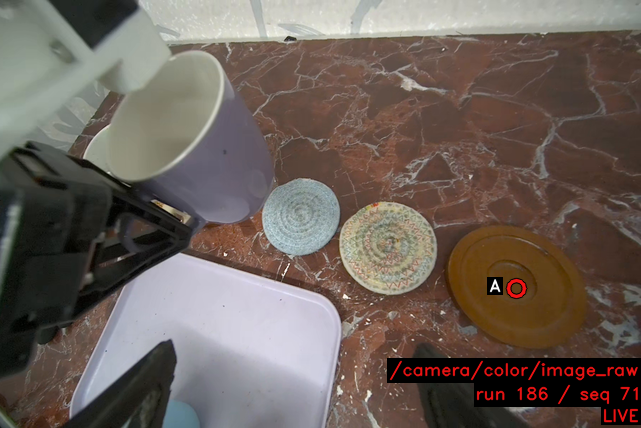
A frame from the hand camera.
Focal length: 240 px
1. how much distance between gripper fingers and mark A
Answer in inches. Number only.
10.4
